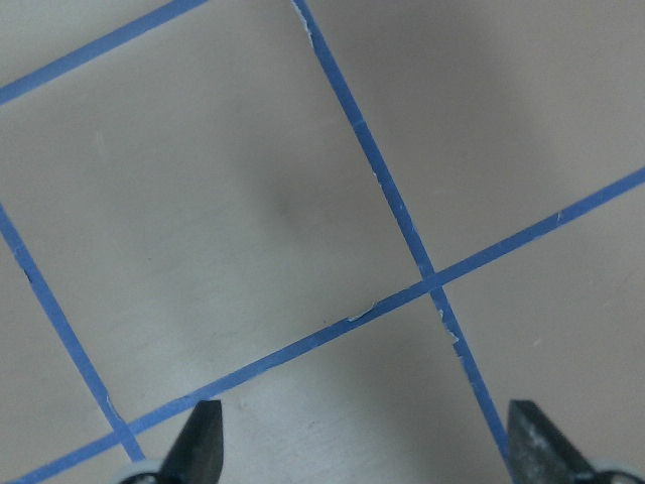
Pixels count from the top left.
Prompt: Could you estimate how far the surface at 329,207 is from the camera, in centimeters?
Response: 32.3 centimeters.

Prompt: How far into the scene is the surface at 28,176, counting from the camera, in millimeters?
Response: 308 millimeters.

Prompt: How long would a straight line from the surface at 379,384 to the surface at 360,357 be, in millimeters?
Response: 25 millimeters.

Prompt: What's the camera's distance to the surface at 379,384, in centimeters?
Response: 33.6 centimeters.

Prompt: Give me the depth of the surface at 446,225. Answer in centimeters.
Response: 32.9 centimeters.

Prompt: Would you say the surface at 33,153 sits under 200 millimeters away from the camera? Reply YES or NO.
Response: NO.

